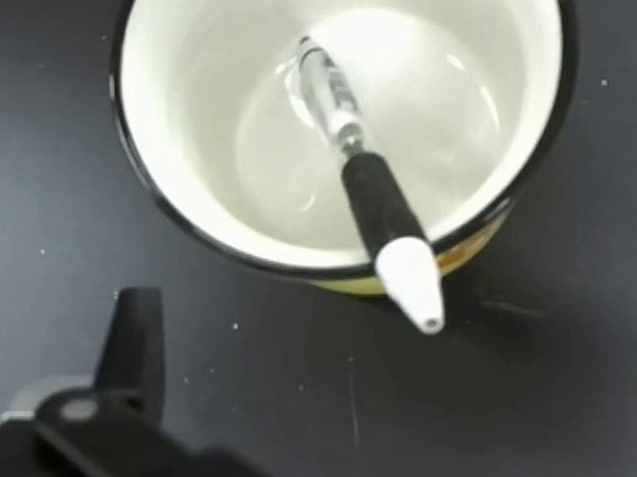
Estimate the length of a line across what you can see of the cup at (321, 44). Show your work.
Real size ≈ 9.5 cm
Opposite edges: (120, 18), (574, 77)
Size in pixels = √((574 − 120)² + (77 − 18)²) = 458 px
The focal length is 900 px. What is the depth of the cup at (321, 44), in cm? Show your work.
Depth = focal length × real size / size in pixels = 900 × 9.5 / 458 = 18.7 cm
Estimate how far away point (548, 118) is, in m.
0.171
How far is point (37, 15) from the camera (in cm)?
30.5
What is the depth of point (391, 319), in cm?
25.7
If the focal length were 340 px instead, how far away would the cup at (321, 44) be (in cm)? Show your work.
Depth = focal length × real size / size in pixels = 340 × 9.5 / 458 = 7.1 cm
